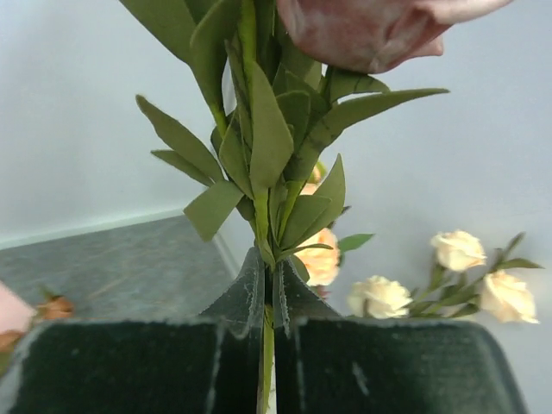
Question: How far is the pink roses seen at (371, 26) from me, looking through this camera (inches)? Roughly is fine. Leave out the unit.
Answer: 3

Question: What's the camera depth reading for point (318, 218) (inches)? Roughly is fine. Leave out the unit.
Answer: 5

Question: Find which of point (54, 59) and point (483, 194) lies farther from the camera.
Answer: point (54, 59)

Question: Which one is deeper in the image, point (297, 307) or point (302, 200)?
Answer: point (302, 200)

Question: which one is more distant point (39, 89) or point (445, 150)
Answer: point (39, 89)

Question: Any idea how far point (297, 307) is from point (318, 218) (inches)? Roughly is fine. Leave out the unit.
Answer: 2

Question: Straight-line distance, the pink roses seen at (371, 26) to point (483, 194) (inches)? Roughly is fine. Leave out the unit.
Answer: 12

